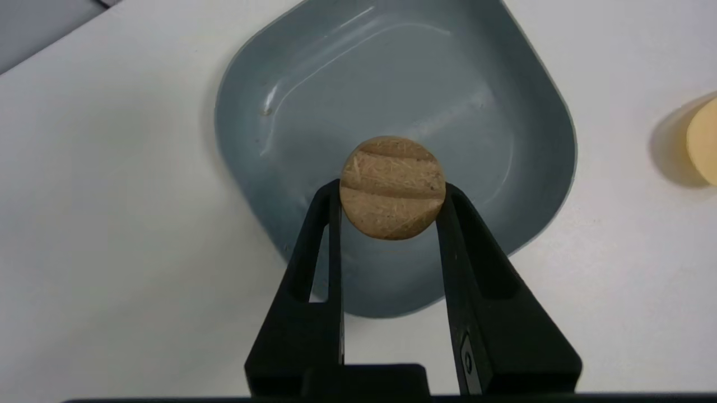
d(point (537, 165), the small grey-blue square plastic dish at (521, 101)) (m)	0.03
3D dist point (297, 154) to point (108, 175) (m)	0.10
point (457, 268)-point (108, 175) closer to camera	point (457, 268)
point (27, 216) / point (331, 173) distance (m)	0.16
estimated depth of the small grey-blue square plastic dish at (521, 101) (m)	0.17
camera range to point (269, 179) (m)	0.18
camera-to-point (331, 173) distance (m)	0.18
